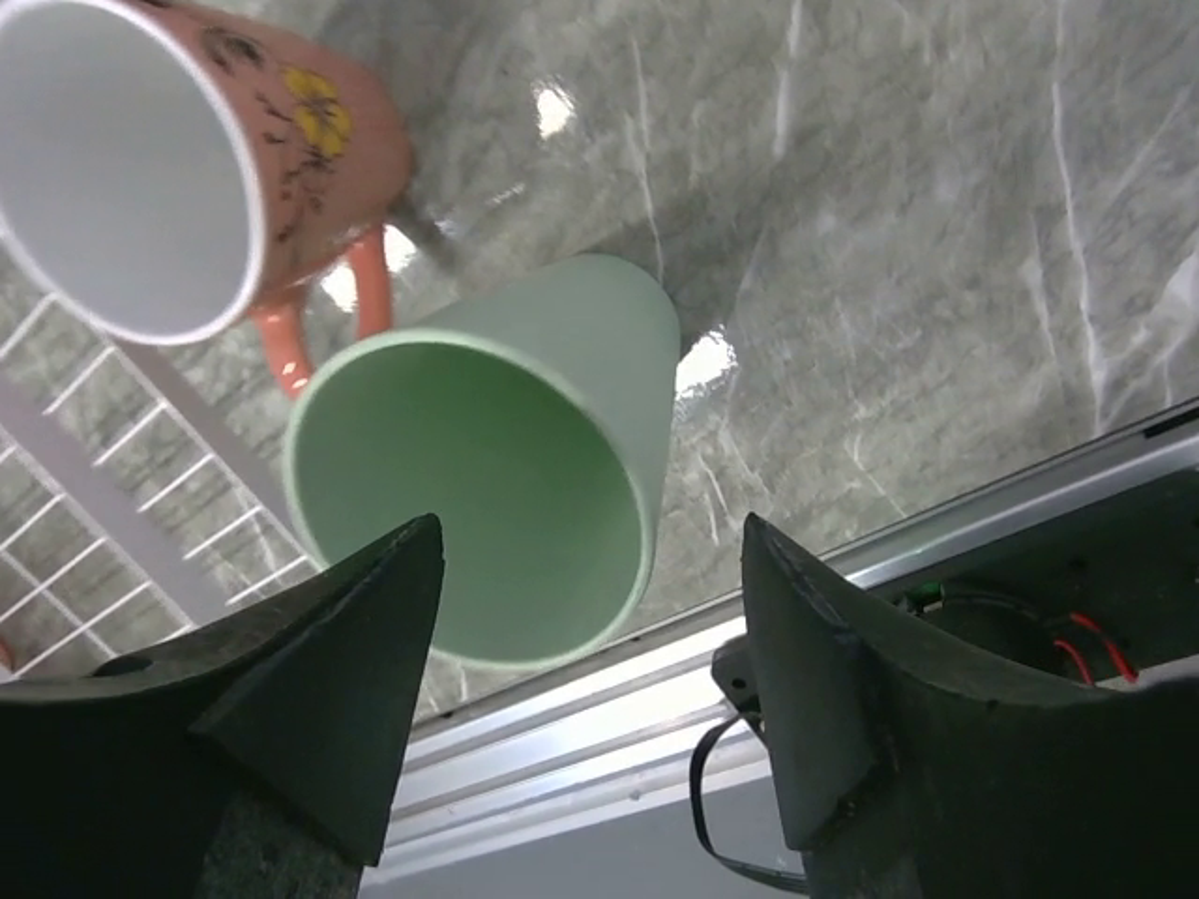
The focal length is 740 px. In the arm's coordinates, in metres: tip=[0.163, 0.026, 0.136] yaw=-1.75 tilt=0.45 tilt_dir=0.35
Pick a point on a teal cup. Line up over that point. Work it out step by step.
Teal cup: at (510, 416)
Going straight down, the gripper lands at: (672, 366)
Gap right in the picture ≈ -0.055 m
Gap up in the picture ≈ -0.022 m
Picture right, in the arm's axes = (cos(yaw), sin(yaw)) = (cos(-1.75), sin(-1.75)) = (-0.178, -0.984)
Picture up, in the arm's axes = (-sin(yaw), cos(yaw)) = (0.984, -0.178)
Move = gap right · picture right + gap up · picture up = -0.055 · (-0.178, -0.984) + (-0.022) · (0.984, -0.178) = (-0.012, 0.058) m
New position = tip + move = (0.163, 0.026) + (-0.012, 0.058) = (0.151, 0.084) m
Length of the move = √((-0.012)² + 0.058²) = 0.059 m
Lined up to begin with (within 0.02 m)? 0.059 ≥ 0.02, so no
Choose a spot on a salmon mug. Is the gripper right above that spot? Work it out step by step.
Salmon mug: at (197, 158)
Going straight down, the gripper lands at: (672, 366)
Gap right in the picture ≈ -0.155 m
Gap up in the picture ≈ 0.059 m
Picture right, in the arm's axes = (cos(yaw), sin(yaw)) = (cos(-1.75), sin(-1.75)) = (-0.178, -0.984)
Picture up, in the arm's axes = (-sin(yaw), cos(yaw)) = (0.984, -0.178)
Move = gap right · picture right + gap up · picture up = -0.155 · (-0.178, -0.984) + 0.059 · (0.984, -0.178) = (0.086, 0.142) m
New position = tip + move = (0.163, 0.026) + (0.086, 0.142) = (0.249, 0.168) m
Length of the move = √(0.086² + 0.142²) = 0.166 m
Lined up (within 0.02 m)? 0.166 ≥ 0.02, so no
